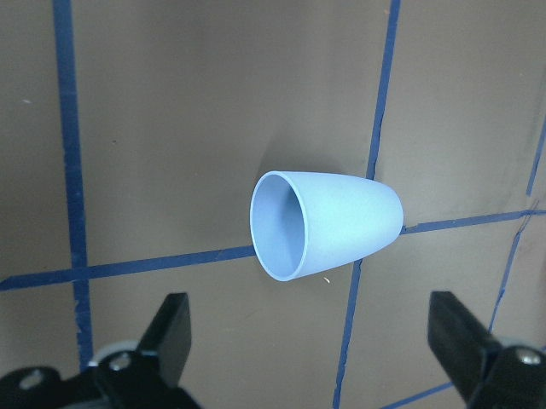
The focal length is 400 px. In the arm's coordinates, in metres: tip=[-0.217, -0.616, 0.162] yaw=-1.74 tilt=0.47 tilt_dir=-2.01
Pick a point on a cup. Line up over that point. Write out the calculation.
Cup: pixel (317, 221)
Where the gripper would land: (203, 193)
Gap right in the picture ≈ 0.057 m
Gap up in the picture ≈ -0.009 m
Picture right, in the arm's axes = (cos(yaw), sin(yaw)) = (cos(-1.74), sin(-1.74)) = (-0.168, -0.986)
Picture up, in the arm's axes = (-sin(yaw), cos(yaw)) = (0.986, -0.168)
Move = gap right × picture right + gap up × picture up = 0.057 × (-0.168, -0.986) + (-0.009) × (0.986, -0.168) = (-0.018, -0.055) m
New position = tip + move = (-0.217, -0.616) + (-0.018, -0.055) = (-0.235, -0.671) m
Distance to move = √((-0.018)² + (-0.055)²) = 0.058 m
Already lined up (within 0.02 m)? 0.058 ≥ 0.02, so no
